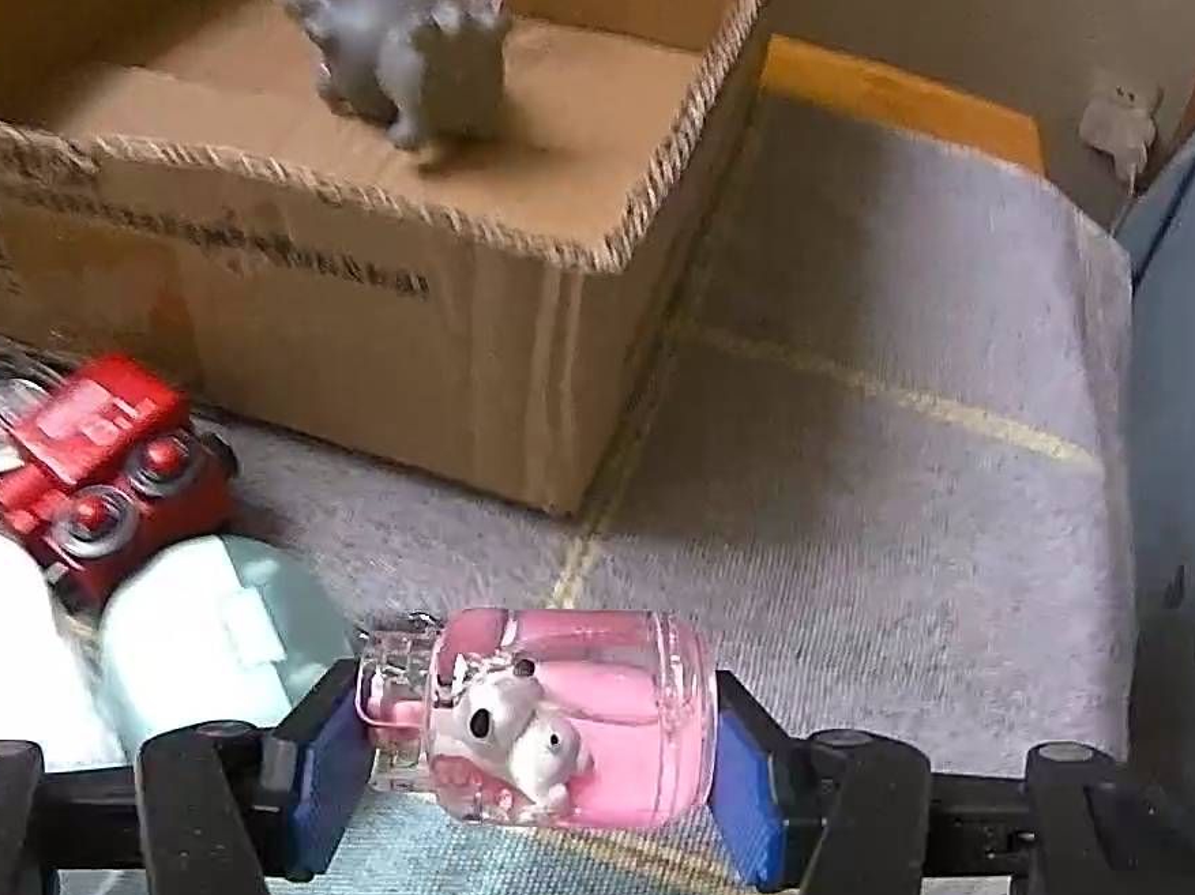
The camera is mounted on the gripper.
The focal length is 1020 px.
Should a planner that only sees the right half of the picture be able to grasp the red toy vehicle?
no
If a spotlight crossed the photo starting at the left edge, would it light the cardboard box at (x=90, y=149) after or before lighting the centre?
before
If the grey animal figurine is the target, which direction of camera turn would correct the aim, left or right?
left
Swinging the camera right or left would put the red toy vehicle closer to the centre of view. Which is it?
left
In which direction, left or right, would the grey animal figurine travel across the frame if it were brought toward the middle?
right
